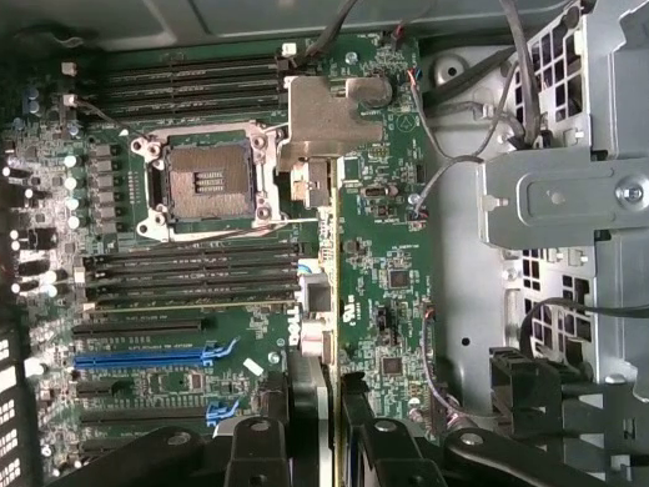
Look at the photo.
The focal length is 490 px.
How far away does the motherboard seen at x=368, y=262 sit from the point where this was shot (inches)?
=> Approx. 12.9 in.
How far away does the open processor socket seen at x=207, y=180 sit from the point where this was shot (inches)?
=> Approx. 12.9 in.
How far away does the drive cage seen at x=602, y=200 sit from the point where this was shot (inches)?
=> Approx. 9.5 in.
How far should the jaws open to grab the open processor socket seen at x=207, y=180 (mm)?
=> Approx. 87 mm.
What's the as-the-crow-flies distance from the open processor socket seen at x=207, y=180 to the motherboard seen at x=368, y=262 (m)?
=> Approx. 0.121 m.
